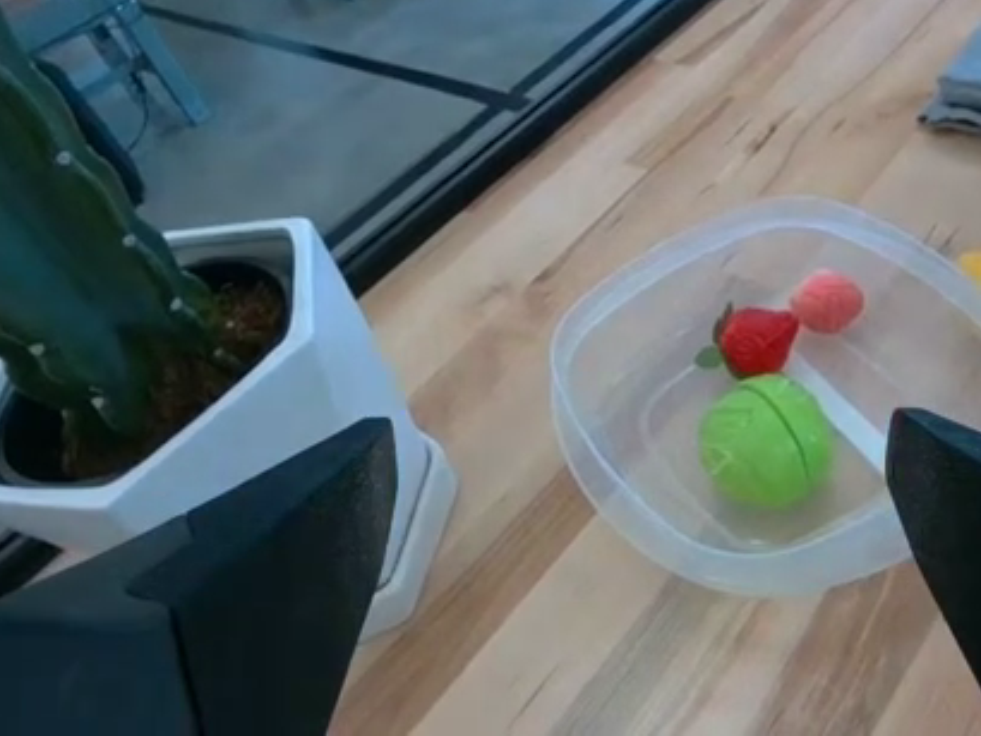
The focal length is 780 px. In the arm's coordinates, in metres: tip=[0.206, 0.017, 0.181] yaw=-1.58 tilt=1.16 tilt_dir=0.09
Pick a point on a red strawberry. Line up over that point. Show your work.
Red strawberry: pixel (756, 341)
Going straight down, the gripper lands: below the picture
Error right in the picture ≈ 0.036 m
Error up in the picture ≈ 0.172 m
Picture right, in the arm's axes = (cos(yaw), sin(yaw)) = (cos(-1.58), sin(-1.58)) = (-0.009, -1.000)
Picture up, in the arm's axes = (-sin(yaw), cos(yaw)) = (1.000, -0.009)
Move = error right * picture right + error up * picture up = 0.036 * (-0.009, -1.000) + 0.172 * (1.000, -0.009) = (0.172, -0.038) m
Goal = tip + move = (0.206, 0.017) + (0.172, -0.038) = (0.378, -0.021) m
Length of the move = sqrt(0.172^2 + (-0.038)^2) = 0.176 m
Lined up before moving (within 0.02 m)? 0.176 >= 0.02, so no
